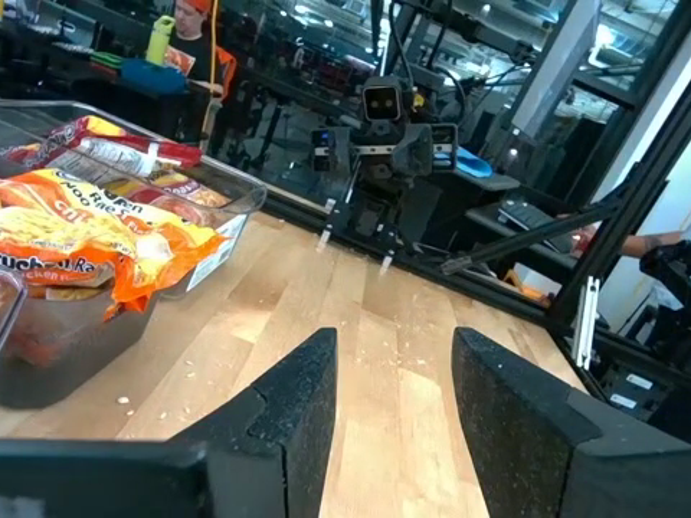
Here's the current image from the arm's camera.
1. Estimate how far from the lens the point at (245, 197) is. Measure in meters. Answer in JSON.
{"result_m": 0.470}
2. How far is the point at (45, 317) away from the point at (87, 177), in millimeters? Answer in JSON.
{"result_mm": 172}
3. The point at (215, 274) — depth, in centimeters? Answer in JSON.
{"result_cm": 50.4}
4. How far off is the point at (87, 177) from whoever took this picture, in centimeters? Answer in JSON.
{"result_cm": 38.8}
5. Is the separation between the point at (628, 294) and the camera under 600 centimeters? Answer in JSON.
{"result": true}
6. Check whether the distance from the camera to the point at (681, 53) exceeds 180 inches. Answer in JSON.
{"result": false}
